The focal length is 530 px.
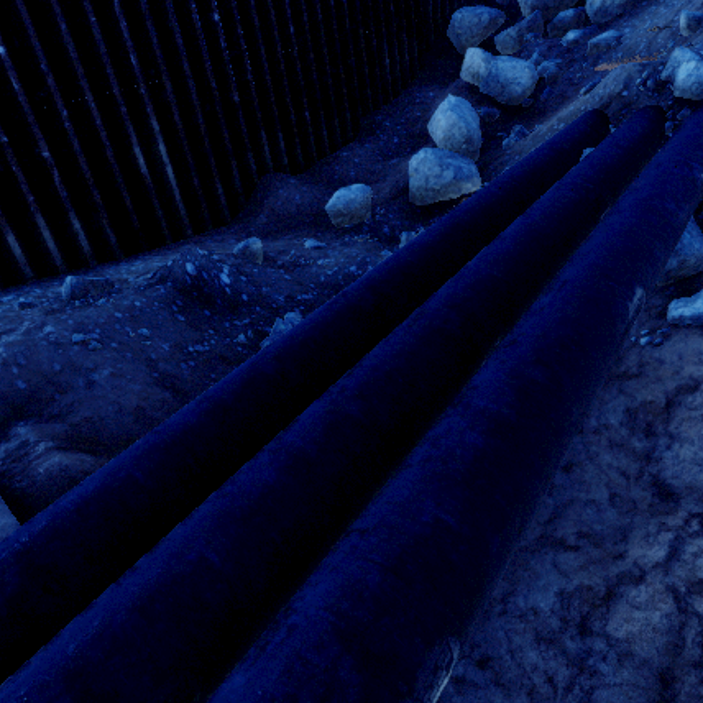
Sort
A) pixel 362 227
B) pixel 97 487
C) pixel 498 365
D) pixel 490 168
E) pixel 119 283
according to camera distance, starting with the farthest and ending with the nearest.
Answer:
1. pixel 490 168
2. pixel 362 227
3. pixel 119 283
4. pixel 498 365
5. pixel 97 487

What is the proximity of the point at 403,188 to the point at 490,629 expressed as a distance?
8.56m

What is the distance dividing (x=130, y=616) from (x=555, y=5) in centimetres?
1811

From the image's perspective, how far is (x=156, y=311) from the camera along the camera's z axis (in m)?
5.97

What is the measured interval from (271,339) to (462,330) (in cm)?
287

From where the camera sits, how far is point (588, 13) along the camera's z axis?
47.2ft

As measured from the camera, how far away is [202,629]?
6.98 ft

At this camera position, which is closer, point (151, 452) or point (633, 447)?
point (151, 452)

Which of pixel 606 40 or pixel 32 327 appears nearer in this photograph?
pixel 32 327

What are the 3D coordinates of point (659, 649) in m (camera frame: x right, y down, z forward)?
(2.04, 2.01, 3.71)

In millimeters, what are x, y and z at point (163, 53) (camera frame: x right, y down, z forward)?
(-3193, -4998, 8742)

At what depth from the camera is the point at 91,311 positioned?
553cm

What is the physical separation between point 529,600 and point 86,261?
7.57 meters

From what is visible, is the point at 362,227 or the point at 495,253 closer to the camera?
the point at 495,253

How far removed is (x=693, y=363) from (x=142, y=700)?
209 inches

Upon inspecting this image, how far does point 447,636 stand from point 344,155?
11.5 m

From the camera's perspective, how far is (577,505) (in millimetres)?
4666

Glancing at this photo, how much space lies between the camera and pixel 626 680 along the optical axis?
364 centimetres

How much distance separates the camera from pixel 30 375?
4743 millimetres

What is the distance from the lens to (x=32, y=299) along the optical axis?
6102 millimetres

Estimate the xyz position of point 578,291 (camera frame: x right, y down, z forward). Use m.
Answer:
(1.58, -0.41, 3.95)

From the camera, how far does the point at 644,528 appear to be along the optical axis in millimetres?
4398

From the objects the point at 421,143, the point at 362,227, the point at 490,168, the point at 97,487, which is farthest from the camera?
the point at 421,143
